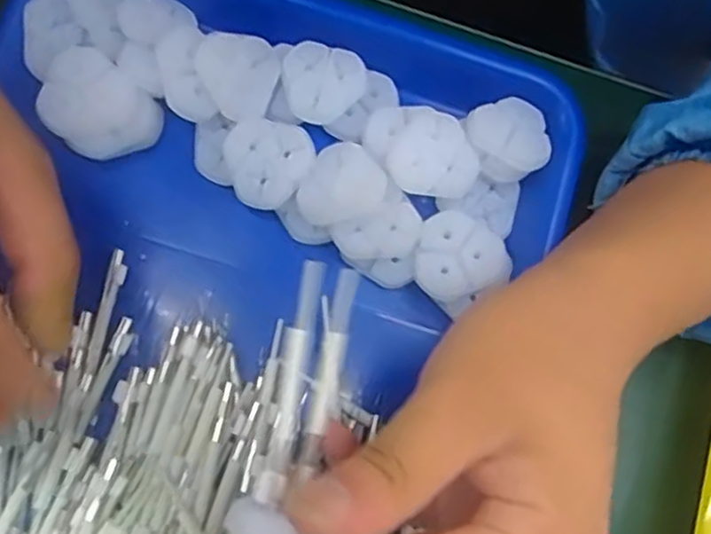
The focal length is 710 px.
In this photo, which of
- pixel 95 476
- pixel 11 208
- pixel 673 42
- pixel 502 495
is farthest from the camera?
pixel 673 42

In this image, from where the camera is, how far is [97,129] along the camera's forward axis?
28.7 cm

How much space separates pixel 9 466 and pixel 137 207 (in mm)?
115

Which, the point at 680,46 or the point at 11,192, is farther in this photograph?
the point at 680,46

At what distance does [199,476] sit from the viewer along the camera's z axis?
271mm

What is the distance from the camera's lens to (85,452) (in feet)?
0.907

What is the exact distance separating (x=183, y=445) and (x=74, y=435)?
1.78 inches

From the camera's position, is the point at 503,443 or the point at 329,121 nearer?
the point at 503,443

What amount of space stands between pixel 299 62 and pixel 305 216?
6.9cm

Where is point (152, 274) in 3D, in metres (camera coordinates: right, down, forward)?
(-0.086, 0.003, 0.300)

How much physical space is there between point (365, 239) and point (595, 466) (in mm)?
136

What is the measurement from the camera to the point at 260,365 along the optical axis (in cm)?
29.5

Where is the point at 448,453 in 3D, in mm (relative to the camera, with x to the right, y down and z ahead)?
(25, 50, 188)

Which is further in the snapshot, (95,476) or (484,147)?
(484,147)

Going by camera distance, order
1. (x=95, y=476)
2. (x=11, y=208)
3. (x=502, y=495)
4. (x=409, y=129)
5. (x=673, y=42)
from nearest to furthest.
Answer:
(x=502, y=495)
(x=11, y=208)
(x=95, y=476)
(x=409, y=129)
(x=673, y=42)

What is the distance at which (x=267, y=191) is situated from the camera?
0.973 feet

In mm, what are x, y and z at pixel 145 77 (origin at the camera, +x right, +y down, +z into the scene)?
(-88, -79, 296)

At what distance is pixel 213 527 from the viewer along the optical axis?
269 millimetres

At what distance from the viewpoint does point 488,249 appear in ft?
0.963

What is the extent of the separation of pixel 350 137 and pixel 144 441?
153 millimetres

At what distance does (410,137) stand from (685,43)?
0.501ft

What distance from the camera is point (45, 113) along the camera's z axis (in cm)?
28.2

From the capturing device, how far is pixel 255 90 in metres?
0.301
